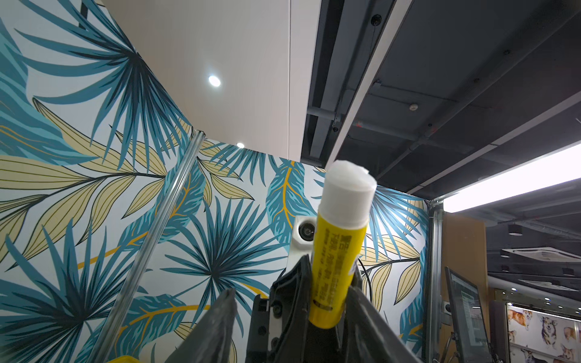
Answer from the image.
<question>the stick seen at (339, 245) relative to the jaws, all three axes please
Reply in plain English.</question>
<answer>That's 23 mm right, 20 mm up and 9 mm forward.</answer>
